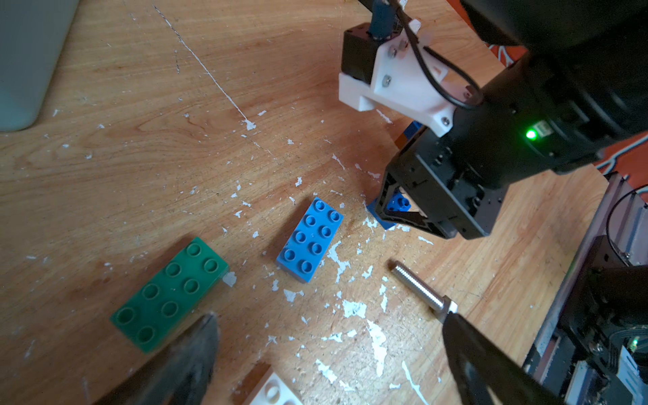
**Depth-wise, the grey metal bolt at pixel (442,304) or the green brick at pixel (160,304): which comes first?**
the green brick

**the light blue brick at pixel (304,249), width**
3.2cm

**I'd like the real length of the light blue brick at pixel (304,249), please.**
6.4cm

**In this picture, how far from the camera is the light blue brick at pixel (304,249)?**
18.7cm

